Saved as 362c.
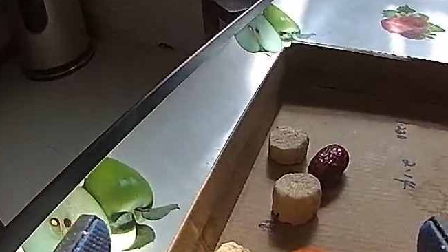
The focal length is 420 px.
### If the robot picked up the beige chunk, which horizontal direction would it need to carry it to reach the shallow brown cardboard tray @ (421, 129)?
right

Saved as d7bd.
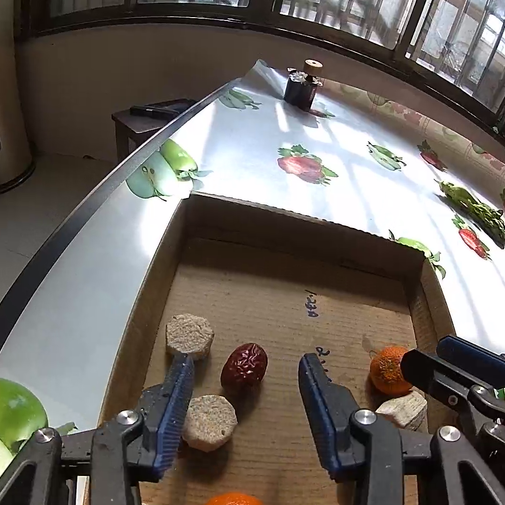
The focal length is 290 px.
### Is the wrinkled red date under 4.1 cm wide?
yep

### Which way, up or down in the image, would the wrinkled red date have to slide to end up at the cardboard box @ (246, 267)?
up

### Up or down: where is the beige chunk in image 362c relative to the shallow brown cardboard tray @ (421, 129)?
down

